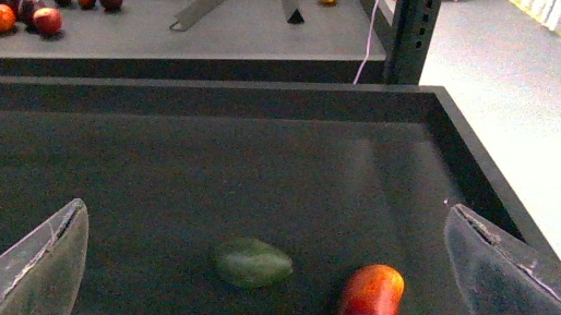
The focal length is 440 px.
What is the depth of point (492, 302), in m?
0.08
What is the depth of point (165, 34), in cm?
118.5
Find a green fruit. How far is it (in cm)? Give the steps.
Pixel: (248, 263)
Endpoints: (215, 263), (291, 263)
Span in pixels = 291 - 215 = 76 px
Actual span: about 9.3 cm
Distance = focal length * actual span / span in pixels = 440 * 9.3 / 76 = 53.8 cm
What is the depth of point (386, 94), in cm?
79.3
